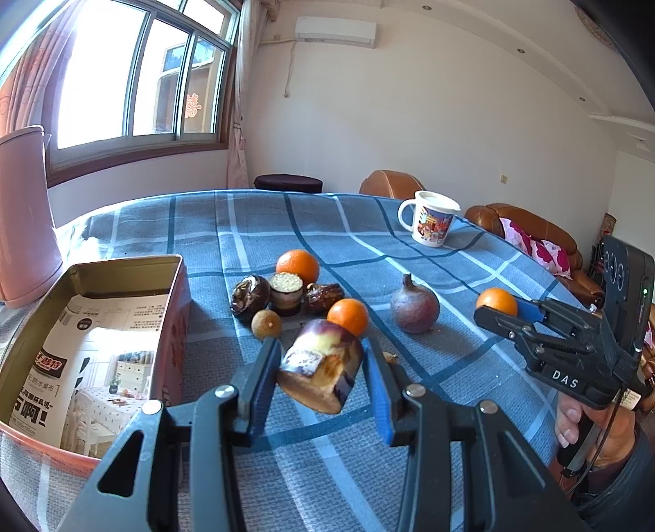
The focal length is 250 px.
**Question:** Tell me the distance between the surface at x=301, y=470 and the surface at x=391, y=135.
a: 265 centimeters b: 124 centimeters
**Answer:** a

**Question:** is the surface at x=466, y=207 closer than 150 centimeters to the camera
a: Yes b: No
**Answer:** b

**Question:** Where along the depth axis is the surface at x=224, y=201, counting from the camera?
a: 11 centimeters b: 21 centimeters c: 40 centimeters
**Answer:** c

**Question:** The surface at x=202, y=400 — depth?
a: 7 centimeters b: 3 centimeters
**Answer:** a

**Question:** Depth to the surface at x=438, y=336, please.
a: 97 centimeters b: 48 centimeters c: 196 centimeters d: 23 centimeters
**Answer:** d

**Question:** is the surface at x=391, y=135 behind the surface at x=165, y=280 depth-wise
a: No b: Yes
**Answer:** b

